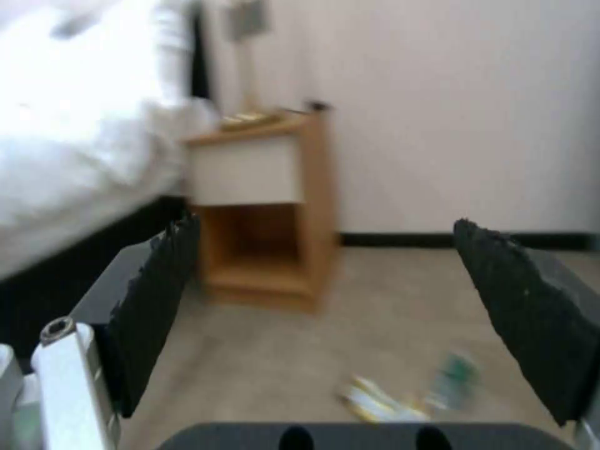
Does point (581, 61) or point (458, 405) sit farther from the camera?
Point (581, 61)
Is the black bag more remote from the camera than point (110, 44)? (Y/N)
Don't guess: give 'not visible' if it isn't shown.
not visible
What's the depth of the pale yellowish wrapper in this frame? No need to be exact. Don't guess: give 'not visible' if it isn't shown.
64 centimetres
